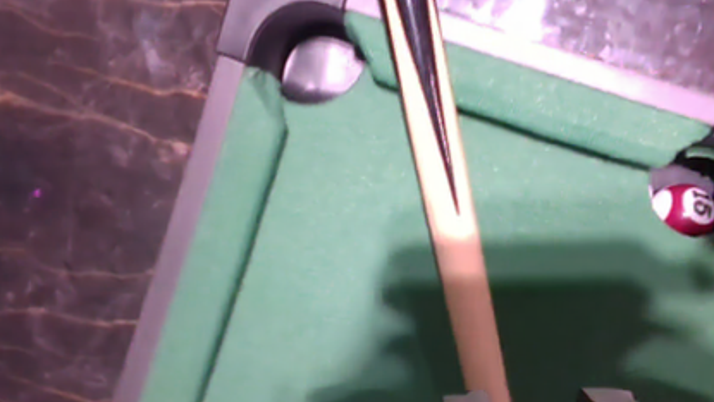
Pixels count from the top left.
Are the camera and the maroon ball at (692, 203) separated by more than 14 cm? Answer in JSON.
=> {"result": true}
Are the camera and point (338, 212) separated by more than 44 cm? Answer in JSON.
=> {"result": false}
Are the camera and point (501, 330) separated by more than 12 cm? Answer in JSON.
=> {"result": true}
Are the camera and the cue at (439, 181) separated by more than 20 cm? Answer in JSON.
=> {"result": true}
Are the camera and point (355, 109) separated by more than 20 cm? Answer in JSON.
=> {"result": true}
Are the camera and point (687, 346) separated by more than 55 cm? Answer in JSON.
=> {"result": false}
